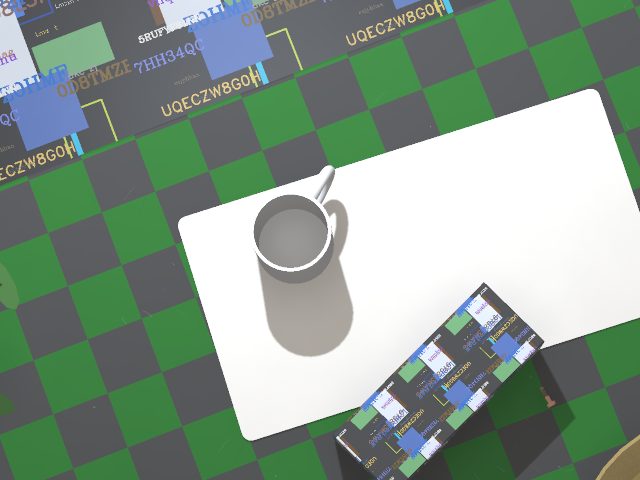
The surface at column 637, row 477 lies at roughly 6 ft from the camera.
The mug at column 295, row 232 has a depth from the camera of 7 ft.
The distance between the lens and the box at column 439, row 388 is 6 ft.
The camera's distance to the surface at column 193, row 103 comes out to 9 ft.
